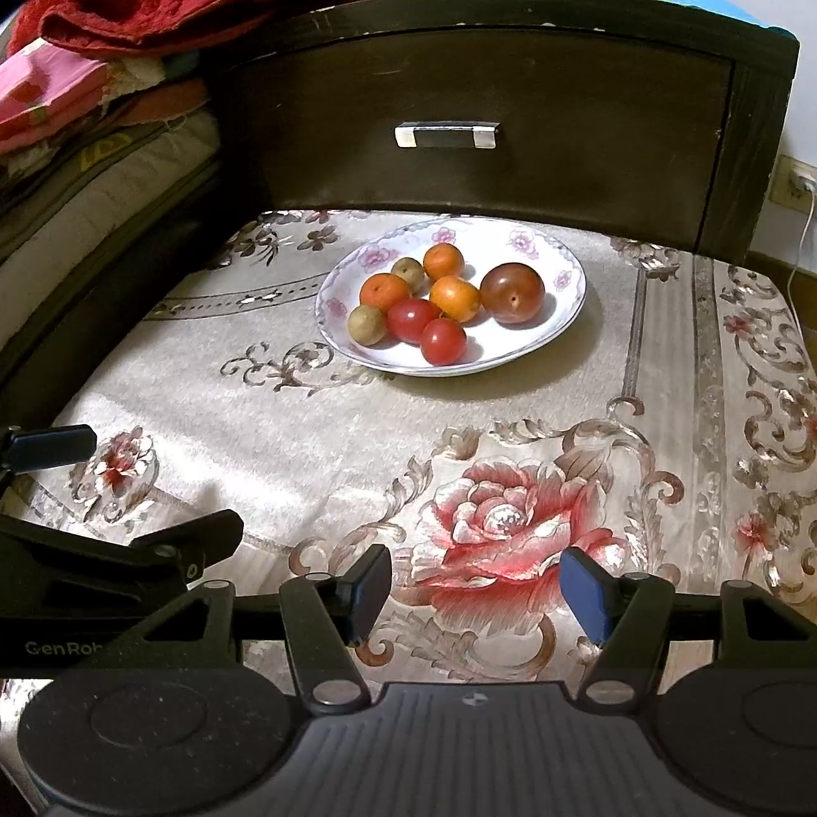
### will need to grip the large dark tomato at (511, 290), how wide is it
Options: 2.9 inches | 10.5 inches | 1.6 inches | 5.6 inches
1.6 inches

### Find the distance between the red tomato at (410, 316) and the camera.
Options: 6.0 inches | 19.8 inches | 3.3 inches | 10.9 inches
10.9 inches

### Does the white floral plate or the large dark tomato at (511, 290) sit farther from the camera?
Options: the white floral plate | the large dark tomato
the white floral plate

